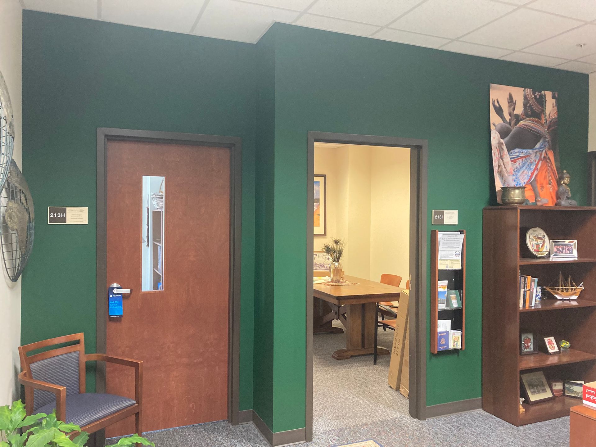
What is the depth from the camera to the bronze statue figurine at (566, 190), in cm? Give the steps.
Opposite edges: (564, 170), (561, 206)
True size parallel to the image plane: about 28.4 cm
Apparent size = sqrt((564 - 561)^2 + (206 - 170)^2) = 36 px
Focal length: about 460 px
Depth = focal length * true size / apparent size = 460 * 28.4 / 36 = 362.9 cm
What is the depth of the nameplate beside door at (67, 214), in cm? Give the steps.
Opposite edges: (47, 215), (87, 215)
True size parallel to the image plane: about 24.2 cm
Apparent size = 87 - 47 = 40 px
Depth = focal length * true size / apparent size = 460 * 24.2 / 40 = 278.3 cm
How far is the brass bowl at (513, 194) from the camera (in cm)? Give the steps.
Opposite edges: (501, 195), (525, 195)
True size parallel to the image plane: about 17.4 cm
Apparent size = 525 - 501 = 24 px
Depth = focal length * true size / apparent size = 460 * 17.4 / 24 = 333.5 cm
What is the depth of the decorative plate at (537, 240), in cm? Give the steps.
Opposite edges: (537, 227), (537, 256)
True size parallel to the image plane: about 22.3 cm
Apparent size = 256 - 227 = 29 px
Depth = focal length * true size / apparent size = 460 * 22.3 / 29 = 353.7 cm
